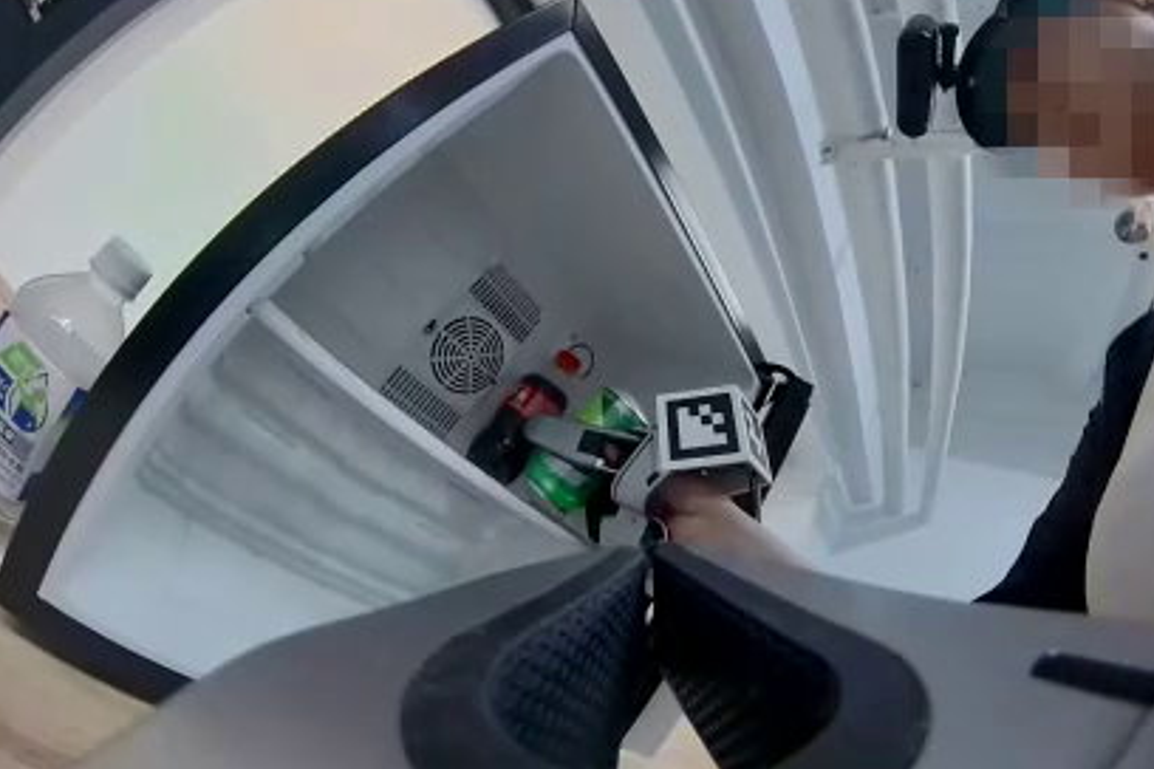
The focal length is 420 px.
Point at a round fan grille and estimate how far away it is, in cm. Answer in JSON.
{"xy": [468, 354], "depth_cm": 41.4}
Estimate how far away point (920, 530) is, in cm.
224.6
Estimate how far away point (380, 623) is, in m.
0.062
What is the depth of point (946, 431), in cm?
154.5
